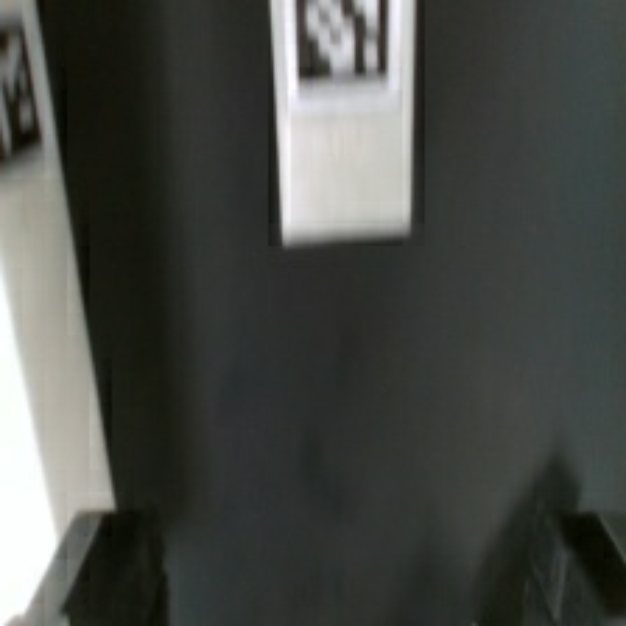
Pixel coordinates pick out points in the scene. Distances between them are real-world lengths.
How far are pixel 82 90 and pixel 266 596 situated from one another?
115 mm

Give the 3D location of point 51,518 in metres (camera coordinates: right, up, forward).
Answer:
(-0.076, -0.034, 0.127)

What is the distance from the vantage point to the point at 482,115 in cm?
12.7

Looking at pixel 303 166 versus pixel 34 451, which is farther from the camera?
pixel 34 451

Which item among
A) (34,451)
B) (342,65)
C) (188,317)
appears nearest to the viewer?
(342,65)

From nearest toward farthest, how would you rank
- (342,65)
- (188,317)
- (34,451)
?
(342,65)
(34,451)
(188,317)

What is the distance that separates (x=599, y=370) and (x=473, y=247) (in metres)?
0.050

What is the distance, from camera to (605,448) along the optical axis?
0.150 metres

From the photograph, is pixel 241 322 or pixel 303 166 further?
pixel 241 322

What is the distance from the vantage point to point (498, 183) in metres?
0.131

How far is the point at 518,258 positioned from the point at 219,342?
0.095 m

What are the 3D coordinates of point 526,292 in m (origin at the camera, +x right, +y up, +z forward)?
(0.065, 0.003, 0.138)

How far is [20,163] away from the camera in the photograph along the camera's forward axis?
11.5 centimetres

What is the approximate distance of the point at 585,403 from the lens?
0.147 meters

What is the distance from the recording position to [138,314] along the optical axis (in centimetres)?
14.3

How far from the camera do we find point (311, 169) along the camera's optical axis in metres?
0.101

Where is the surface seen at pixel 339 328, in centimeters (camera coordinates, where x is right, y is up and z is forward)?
(0.7, -0.4, 14.2)

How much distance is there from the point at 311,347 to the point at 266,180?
1.34 inches

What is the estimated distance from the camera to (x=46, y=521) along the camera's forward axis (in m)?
0.127

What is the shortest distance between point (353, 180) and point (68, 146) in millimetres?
88

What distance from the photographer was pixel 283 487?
0.156 meters

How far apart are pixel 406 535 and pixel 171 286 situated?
9.5 centimetres

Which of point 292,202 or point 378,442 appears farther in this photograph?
point 378,442
